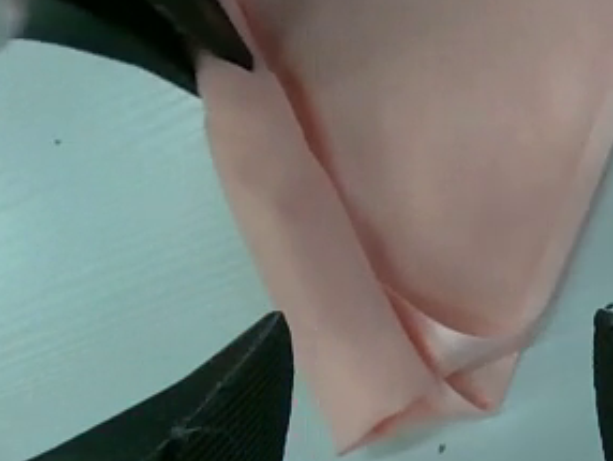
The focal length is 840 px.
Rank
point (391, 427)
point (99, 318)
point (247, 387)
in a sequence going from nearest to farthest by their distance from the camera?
1. point (247, 387)
2. point (391, 427)
3. point (99, 318)

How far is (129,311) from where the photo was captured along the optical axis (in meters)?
0.319

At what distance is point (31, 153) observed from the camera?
335 millimetres

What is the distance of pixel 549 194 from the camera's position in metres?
0.264

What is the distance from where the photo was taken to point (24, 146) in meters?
0.336

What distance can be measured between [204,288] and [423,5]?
0.125 metres

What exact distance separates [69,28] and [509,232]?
0.469 feet

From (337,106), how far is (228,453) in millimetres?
195

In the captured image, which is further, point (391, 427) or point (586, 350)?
point (391, 427)

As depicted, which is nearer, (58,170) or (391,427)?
(391,427)

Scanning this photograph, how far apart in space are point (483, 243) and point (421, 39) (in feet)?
0.235

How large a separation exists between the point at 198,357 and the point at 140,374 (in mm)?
24

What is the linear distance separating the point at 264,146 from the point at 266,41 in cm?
3.8

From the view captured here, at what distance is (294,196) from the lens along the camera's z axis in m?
0.289

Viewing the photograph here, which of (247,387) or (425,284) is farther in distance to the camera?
(425,284)

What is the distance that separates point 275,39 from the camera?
0.299 meters

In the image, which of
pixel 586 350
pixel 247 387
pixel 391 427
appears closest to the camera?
pixel 247 387

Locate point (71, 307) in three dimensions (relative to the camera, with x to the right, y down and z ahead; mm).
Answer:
(-85, 29, 328)

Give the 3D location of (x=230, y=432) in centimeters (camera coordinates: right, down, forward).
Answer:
(-0.9, 2.6, 11.2)

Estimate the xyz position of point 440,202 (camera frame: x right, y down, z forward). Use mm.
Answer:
(45, -9, 277)

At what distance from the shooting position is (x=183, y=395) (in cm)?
11.9

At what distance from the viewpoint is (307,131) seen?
294 millimetres

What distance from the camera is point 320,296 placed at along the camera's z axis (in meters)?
0.284
